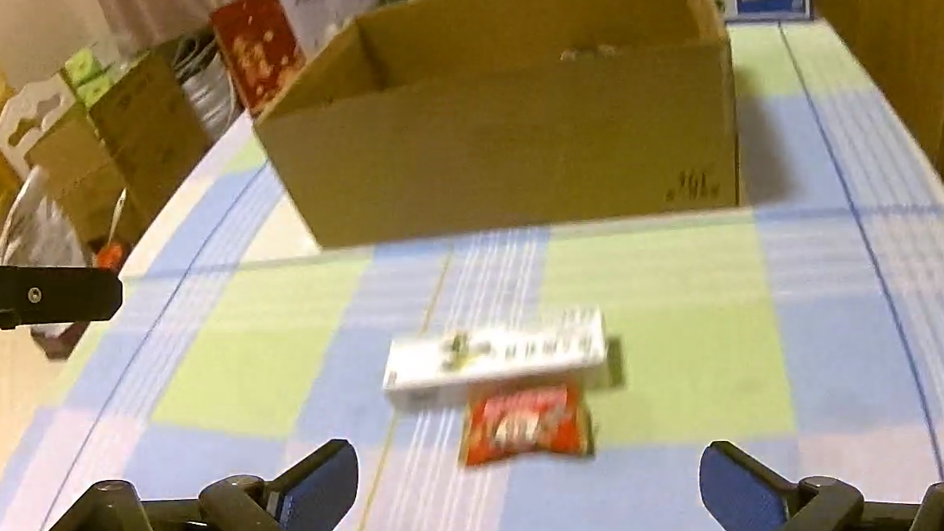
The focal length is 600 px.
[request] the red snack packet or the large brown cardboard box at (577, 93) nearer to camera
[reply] The red snack packet is nearer.
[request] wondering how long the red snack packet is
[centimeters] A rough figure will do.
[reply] I'd say 7 centimetres.
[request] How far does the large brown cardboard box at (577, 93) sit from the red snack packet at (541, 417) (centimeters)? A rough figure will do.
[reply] 20 centimetres or so.
